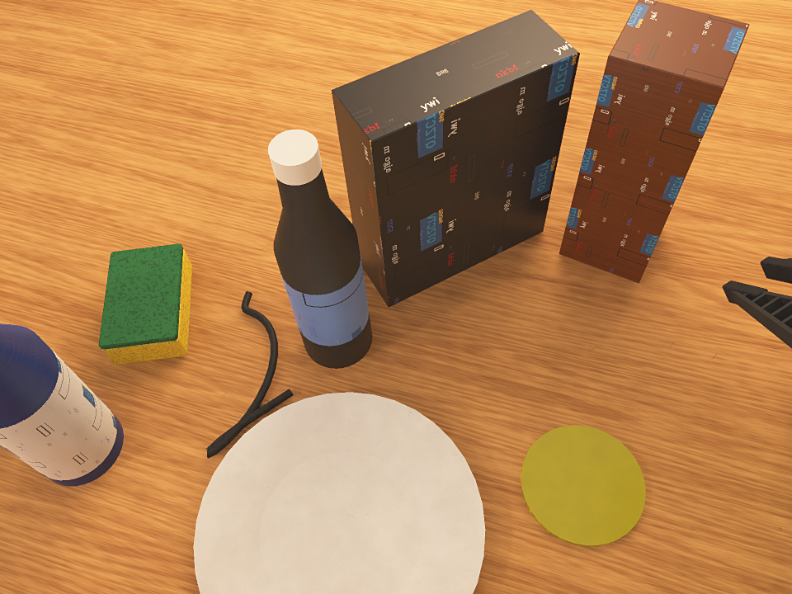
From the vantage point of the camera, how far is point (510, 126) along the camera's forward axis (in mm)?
516

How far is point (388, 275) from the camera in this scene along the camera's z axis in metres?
0.586

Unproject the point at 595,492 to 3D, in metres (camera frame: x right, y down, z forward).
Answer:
(0.149, 0.147, 0.524)

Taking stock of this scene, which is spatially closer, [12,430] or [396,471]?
[12,430]

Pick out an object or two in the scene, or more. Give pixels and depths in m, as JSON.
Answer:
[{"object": "coaster", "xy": [582, 486], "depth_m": 0.527}]

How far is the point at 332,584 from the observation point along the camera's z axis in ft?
1.633

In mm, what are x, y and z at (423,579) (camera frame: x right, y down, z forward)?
(19, 199, 493)

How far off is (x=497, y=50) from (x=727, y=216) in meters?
0.310

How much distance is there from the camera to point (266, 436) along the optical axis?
1.807 ft

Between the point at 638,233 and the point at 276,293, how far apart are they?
31.9 centimetres

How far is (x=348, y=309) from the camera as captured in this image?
20.79 inches

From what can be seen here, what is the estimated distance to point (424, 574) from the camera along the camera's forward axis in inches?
19.49

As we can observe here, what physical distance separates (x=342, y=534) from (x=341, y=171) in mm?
366

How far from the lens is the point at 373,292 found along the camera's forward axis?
63.6cm

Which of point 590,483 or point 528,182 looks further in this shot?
point 528,182

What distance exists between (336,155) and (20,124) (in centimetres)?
36.3

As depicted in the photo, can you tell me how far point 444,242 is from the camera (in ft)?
1.935

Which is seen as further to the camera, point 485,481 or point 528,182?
point 528,182
